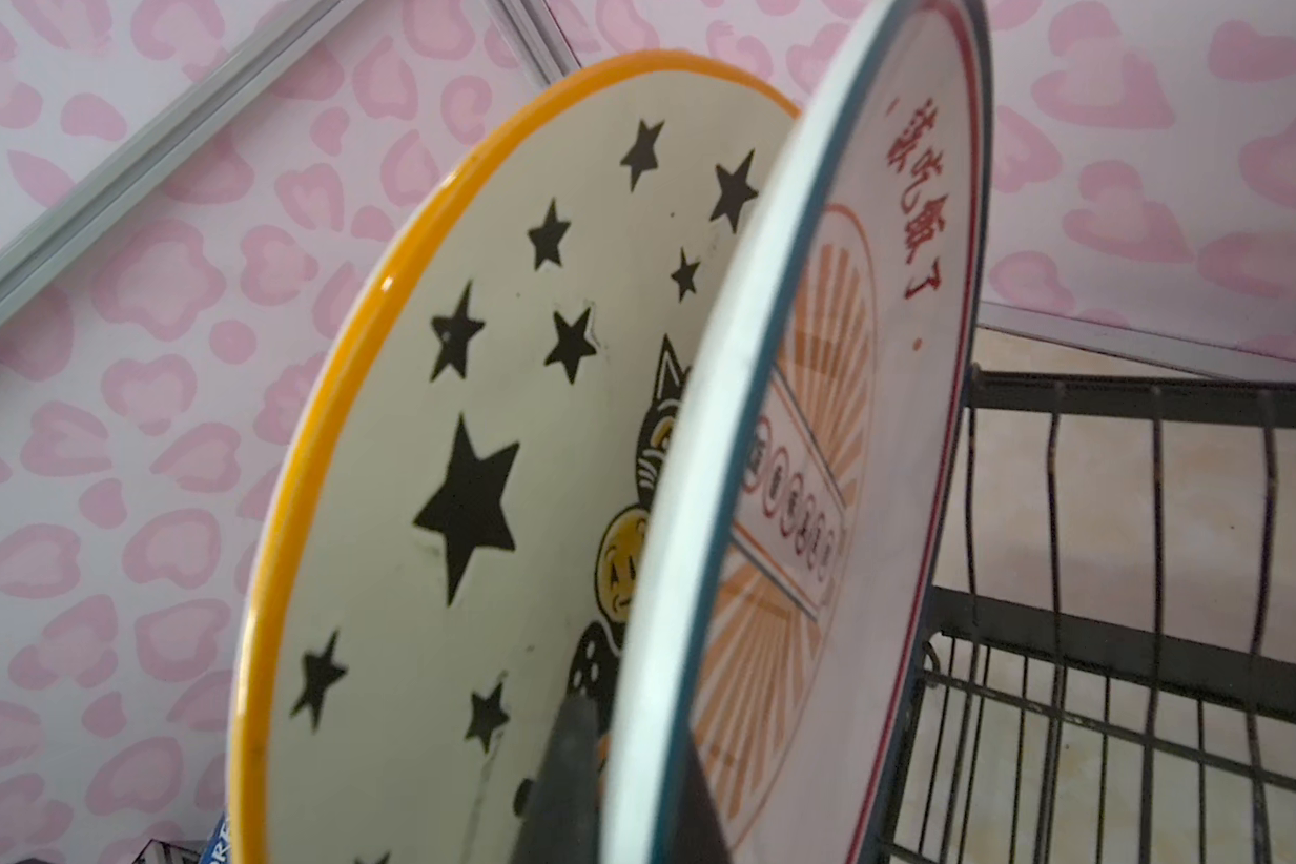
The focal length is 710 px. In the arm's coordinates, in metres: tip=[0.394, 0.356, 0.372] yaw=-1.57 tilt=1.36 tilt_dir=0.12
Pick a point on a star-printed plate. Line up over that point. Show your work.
Star-printed plate: pixel (440, 601)
Where the gripper would land: (750, 851)
Gap right in the picture ≈ -0.014 m
Gap up in the picture ≈ 0.013 m
Picture right, in the arm's axes = (cos(yaw), sin(yaw)) = (cos(-1.57), sin(-1.57)) = (0.001, -1.000)
Picture up, in the arm's axes = (-sin(yaw), cos(yaw)) = (1.000, 0.001)
Move = gap right · picture right + gap up · picture up = -0.014 · (0.001, -1.000) + 0.013 · (1.000, 0.001) = (0.013, 0.014) m
Target = tip + move = (0.394, 0.356) + (0.013, 0.014) = (0.407, 0.370) m
Distance to move = √(0.013² + 0.014²) = 0.019 m
Lined up to begin with (within 0.02 m)? 0.019 < 0.02, so yes
